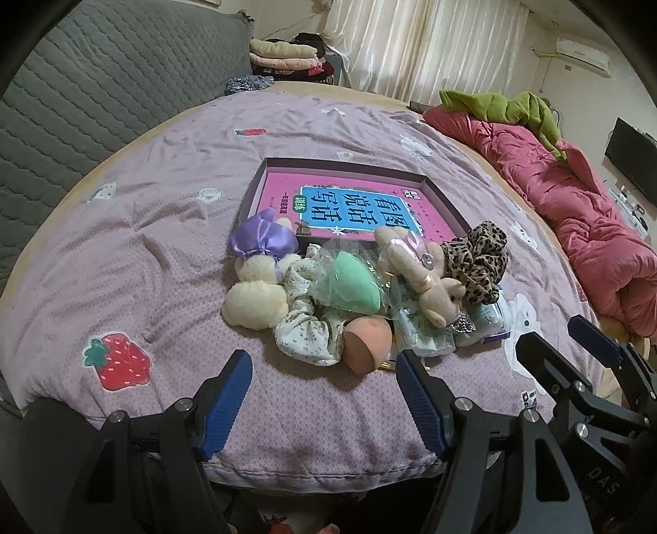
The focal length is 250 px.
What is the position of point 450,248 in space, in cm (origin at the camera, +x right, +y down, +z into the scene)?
(12.1, -3.7, 22.2)

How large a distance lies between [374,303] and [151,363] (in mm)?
195

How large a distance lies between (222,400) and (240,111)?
78.8 centimetres

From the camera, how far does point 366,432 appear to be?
0.170 m

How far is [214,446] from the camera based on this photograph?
6.4cm

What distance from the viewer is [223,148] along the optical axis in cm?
42.7

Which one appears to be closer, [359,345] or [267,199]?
[359,345]

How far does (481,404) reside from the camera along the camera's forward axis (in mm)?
188

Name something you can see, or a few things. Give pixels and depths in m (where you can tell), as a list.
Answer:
- beige plush bunny [427, 275]: 0.194 m
- green cloth [513, 106]
- pink book [357, 206]: 0.351 m
- rumpled pink duvet [575, 206]
- lilac quilt [144, 254]: 0.228 m
- shallow box [263, 176]: 0.359 m

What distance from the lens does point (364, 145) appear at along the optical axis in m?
0.523

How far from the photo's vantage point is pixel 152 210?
0.921ft

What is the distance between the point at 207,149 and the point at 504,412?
2.064 feet

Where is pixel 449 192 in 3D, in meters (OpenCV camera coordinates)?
(0.252, -0.192, 0.444)

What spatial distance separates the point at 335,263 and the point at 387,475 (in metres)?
0.185

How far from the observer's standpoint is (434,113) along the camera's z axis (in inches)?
34.65

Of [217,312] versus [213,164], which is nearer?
[217,312]

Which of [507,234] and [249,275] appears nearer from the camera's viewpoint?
[249,275]

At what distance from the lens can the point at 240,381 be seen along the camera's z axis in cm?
10.1
